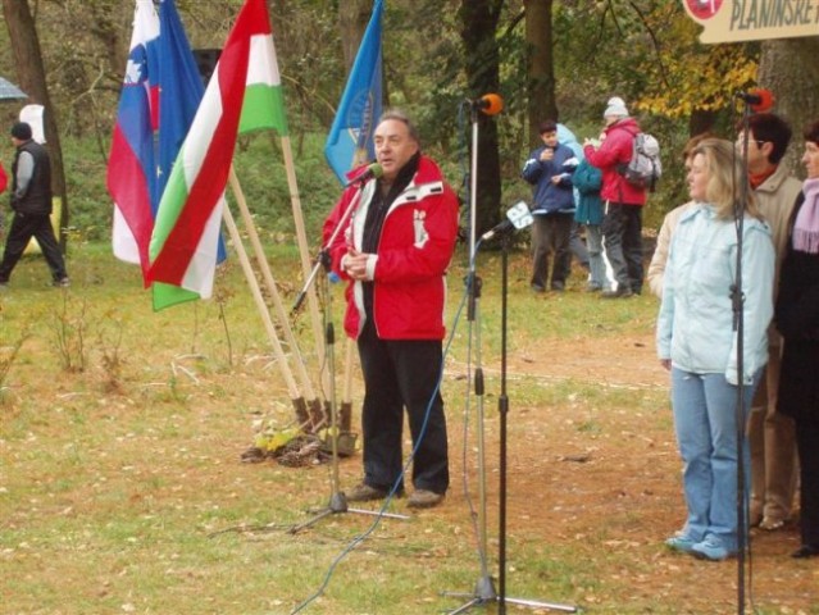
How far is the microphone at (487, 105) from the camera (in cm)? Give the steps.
Edges: (472, 104), (503, 104)
Physical size parallel to the image plane: about 12.8 cm
Size in pixels = 503 - 472 = 31 px
Focal length: about 2240 px
Distance = focal length * physical size / size in pixels = 2240 * 12.8 / 31 = 924.9 cm
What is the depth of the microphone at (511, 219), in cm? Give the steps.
Edges: (480, 240), (530, 209)
Physical size parallel to the image plane: about 22.2 cm
Size in pixels = sqrt((530 - 480)^2 + (240 - 209)^2) = 59 px
Distance = focal length * physical size / size in pixels = 2240 * 22.2 / 59 = 842.8 cm
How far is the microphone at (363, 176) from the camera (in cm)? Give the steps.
Edges: (346, 186), (382, 169)
Physical size parallel to the image plane: about 18.9 cm
Size in pixels = sqrt((382 - 346)^2 + (186 - 169)^2) = 40 px
Distance = focal length * physical size / size in pixels = 2240 * 18.9 / 40 = 1058.4 cm
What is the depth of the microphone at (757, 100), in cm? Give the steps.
Edges: (736, 97), (774, 97)
Physical size parallel to the image plane: about 13.8 cm
Size in pixels = 774 - 736 = 38 px
Distance = focal length * physical size / size in pixels = 2240 * 13.8 / 38 = 813.5 cm
